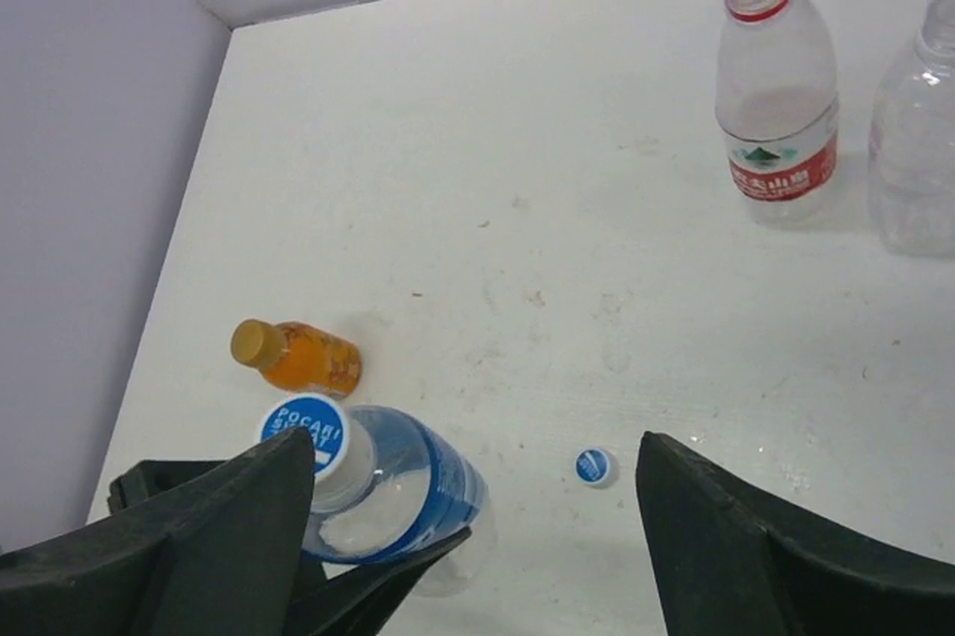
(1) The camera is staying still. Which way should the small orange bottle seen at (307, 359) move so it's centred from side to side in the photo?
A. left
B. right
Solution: B
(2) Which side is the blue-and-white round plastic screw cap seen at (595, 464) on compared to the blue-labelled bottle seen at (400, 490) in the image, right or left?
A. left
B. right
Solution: B
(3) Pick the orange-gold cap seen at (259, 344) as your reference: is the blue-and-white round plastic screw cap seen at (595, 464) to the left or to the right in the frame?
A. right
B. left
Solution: A
